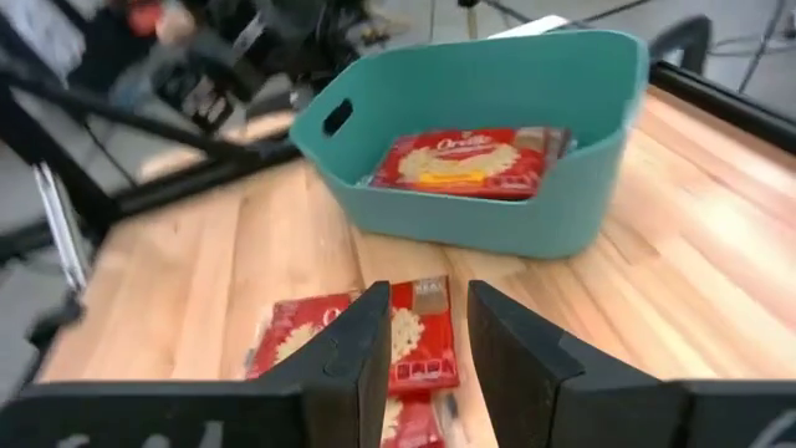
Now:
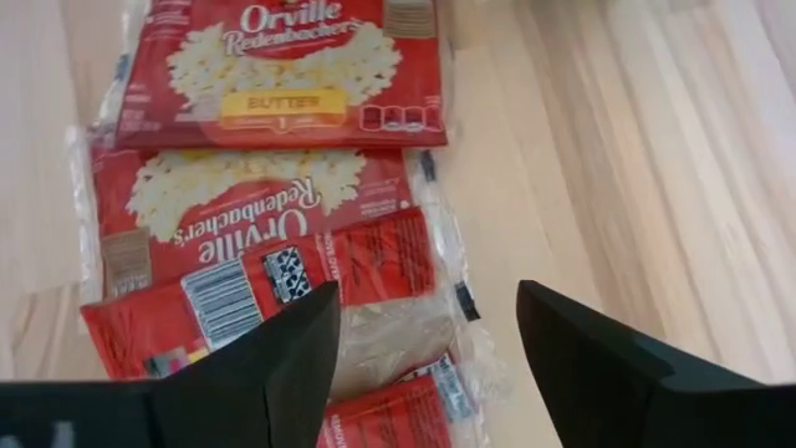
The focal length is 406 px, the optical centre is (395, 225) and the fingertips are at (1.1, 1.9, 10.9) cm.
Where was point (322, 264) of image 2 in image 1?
out of view
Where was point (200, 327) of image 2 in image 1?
out of view
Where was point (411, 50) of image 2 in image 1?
[431, 321]
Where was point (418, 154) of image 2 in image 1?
[444, 396]
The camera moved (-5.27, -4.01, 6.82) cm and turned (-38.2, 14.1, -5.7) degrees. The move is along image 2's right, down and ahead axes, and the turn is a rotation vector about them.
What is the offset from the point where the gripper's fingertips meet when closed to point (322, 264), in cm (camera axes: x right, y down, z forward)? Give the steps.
In image 1: out of view, so can't triangulate
Depth by eye ≈ 18.3 cm
Right of the camera = (x − centre x) × depth ÷ focal length = (322 − 395) × 18.3 ÷ 406 = -3.3 cm
Down from the camera = (y − centre y) × depth ÷ focal length = (264 − 225) × 18.3 ÷ 406 = 1.8 cm
From the fingertips = (right, down, depth) − fingertips = (-3.3, 1.8, 18.3) − (1.1, 1.9, 10.9) = (-4.4, -0.1, 7.4) cm
Between the fingers? no
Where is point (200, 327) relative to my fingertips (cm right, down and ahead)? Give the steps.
In image 1: out of view, so can't triangulate
Depth by eye ≈ 17.8 cm
Right of the camera = (x − centre x) × depth ÷ focal length = (200 − 395) × 17.8 ÷ 406 = -8.5 cm
Down from the camera = (y − centre y) × depth ÷ focal length = (327 − 225) × 17.8 ÷ 406 = 4.5 cm
From the fingertips = (right, down, depth) − fingertips = (-8.5, 4.5, 17.8) − (1.1, 1.9, 10.9) = (-9.6, 2.6, 6.9) cm
Between the fingers? no
